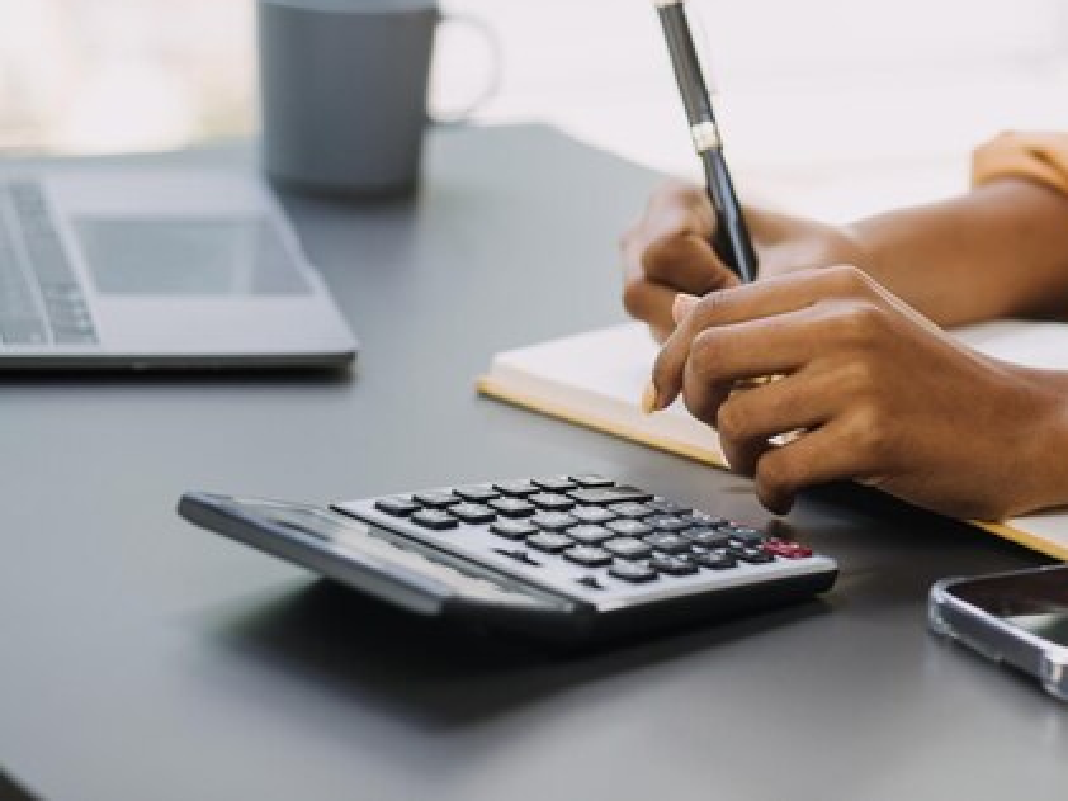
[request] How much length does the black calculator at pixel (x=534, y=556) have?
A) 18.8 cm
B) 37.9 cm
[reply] A
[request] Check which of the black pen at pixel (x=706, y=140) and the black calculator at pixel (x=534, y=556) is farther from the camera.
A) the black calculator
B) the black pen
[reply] B
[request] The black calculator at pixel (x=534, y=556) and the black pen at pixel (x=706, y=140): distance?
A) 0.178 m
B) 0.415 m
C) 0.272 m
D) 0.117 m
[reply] C
